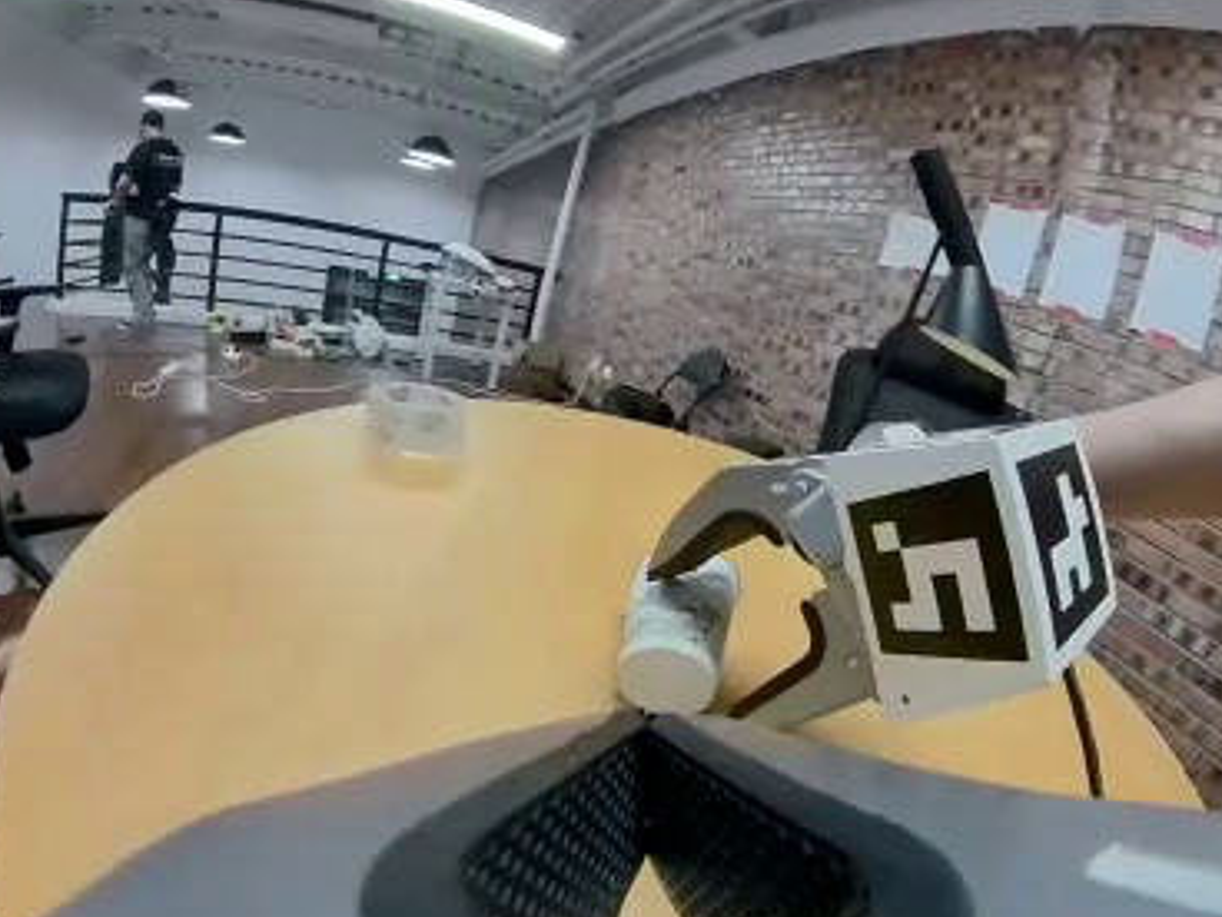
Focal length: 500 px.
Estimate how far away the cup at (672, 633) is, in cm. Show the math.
True size ≈ 5.6 cm
Opposite edges: (626, 627), (725, 641)
Size in pixels = √((725 - 626)² + (641 - 627)²) = 100 px
Distance from the camera = focal length · true size / size in pixels = 500 · 5.6 / 100 = 28.0 cm
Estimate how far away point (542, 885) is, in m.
0.073
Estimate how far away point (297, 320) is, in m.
3.532
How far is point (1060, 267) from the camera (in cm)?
121.4
